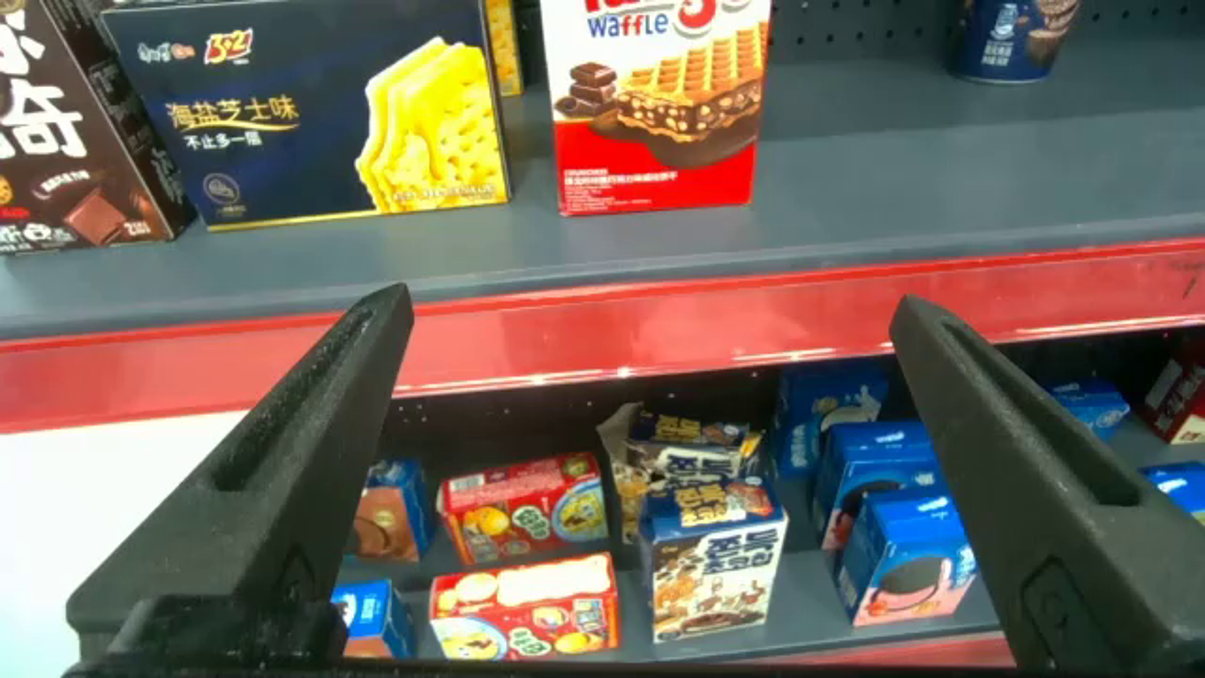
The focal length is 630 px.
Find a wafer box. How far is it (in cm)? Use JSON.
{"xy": [654, 63], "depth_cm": 26.2}
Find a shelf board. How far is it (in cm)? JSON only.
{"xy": [927, 166], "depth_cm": 34.6}
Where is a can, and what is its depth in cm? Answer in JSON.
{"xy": [1010, 34], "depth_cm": 42.3}
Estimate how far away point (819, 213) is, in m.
0.30
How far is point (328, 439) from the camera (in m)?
0.09
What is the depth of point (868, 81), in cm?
45.9
